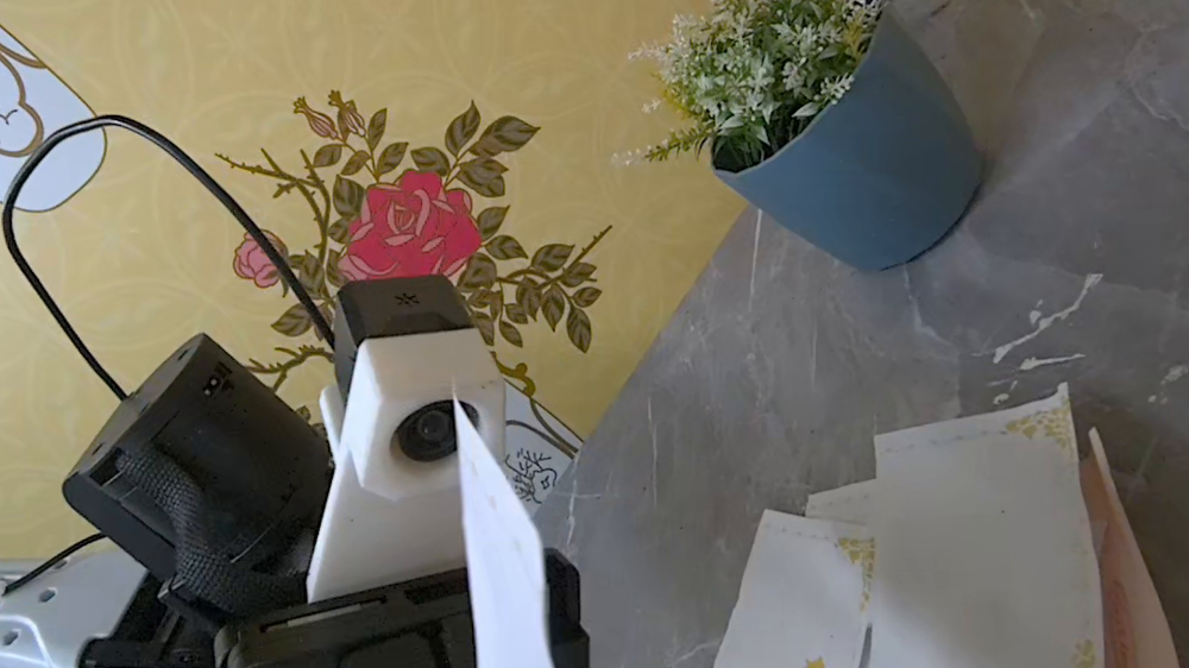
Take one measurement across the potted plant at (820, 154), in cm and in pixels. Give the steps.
Actual span ≈ 18.6 cm
Edge pixels: (712, 4), (899, 263)
Span in pixels = √((899 - 712)² + (263 - 4)²) = 319 px
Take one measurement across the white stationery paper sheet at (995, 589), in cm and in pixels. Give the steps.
Actual span ≈ 9.4 cm
Edge pixels: (873, 607), (1099, 575)
Span in pixels = √((1099 - 873)² + (607 - 575)²) = 228 px
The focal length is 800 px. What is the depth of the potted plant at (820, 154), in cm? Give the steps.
Distance = focal length × actual span / span in pixels = 800 × 18.6 / 319 = 46.6 cm
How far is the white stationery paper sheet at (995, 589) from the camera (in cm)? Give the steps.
Distance = focal length × actual span / span in pixels = 800 × 9.4 / 228 = 33.0 cm
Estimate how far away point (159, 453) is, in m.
0.244
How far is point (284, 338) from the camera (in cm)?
72.6
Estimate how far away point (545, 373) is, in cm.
79.0
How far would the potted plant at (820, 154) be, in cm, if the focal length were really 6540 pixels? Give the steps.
Distance = focal length × actual span / span in pixels = 6540 × 18.6 / 319 = 381.3 cm
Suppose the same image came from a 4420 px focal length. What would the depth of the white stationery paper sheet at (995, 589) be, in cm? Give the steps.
Distance = focal length × actual span / span in pixels = 4420 × 9.4 / 228 = 182.2 cm
